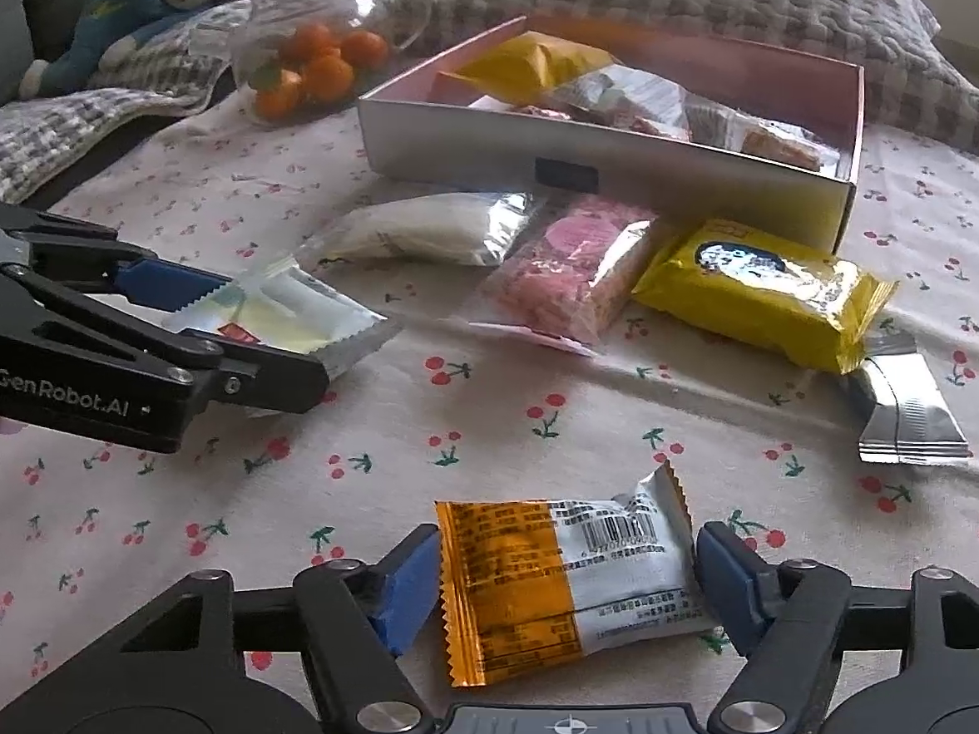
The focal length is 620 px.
the pink puffed-rice bar at column 568, row 283 / the yellow cracker packet at column 744, row 283 distance	0.062 m.
nearer the camera, the pink puffed-rice bar or the silver sachet at column 910, row 422	The silver sachet.
real distance the box at column 420, row 125 to the silver sachet at column 910, row 422	0.257 m.
